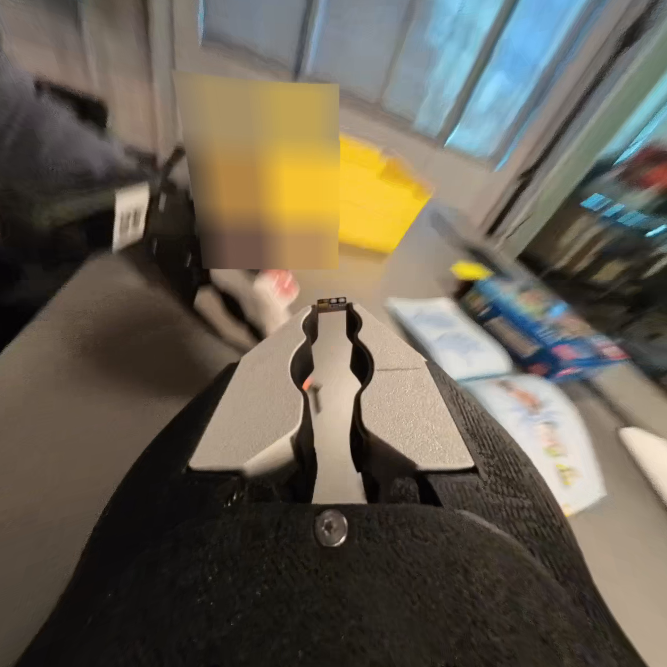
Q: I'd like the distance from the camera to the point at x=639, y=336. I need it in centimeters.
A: Roughly 292.3 cm
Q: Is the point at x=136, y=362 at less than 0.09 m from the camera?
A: No
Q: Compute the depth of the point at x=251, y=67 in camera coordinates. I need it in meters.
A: Roughly 2.199 m
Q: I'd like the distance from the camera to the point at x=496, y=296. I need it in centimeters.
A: Roughly 37.7 cm
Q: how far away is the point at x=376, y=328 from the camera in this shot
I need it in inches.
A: Roughly 4.5 in
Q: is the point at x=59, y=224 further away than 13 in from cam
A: No
